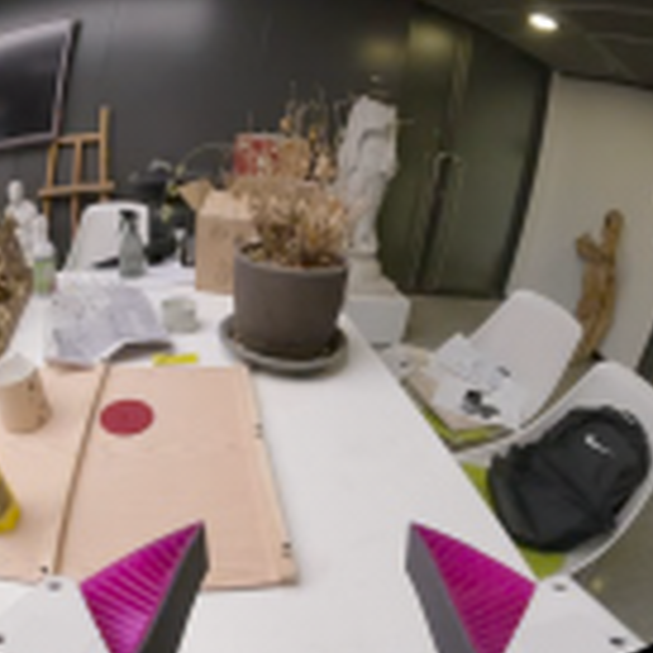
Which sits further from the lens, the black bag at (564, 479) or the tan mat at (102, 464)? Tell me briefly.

Farther: the black bag

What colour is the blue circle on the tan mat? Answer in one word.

Red

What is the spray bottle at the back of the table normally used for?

It is normally used for spraying liquid, such as water or cleaner.

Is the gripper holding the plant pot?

No, the gripper is open and the plant pot is standing on the table.

